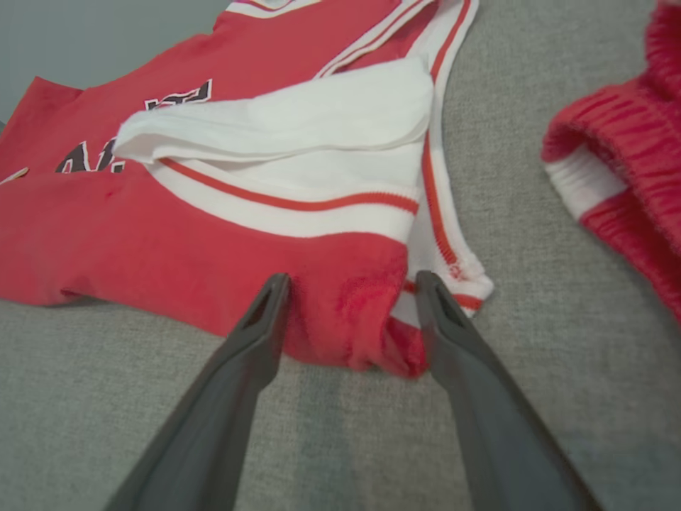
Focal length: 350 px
- Let me know the depth of pixel 552,89. Answer in cm. Tell me briefly.
- About 11.3 cm.
- Please report the distance between the lens and pixel 82,279. Answer in cm. Tell me briefly.
- About 15.2 cm.
- From where this photo was taken, how far away is pixel 465,138? Answer in cm. Tell me briefly.
- The depth is 11.8 cm.
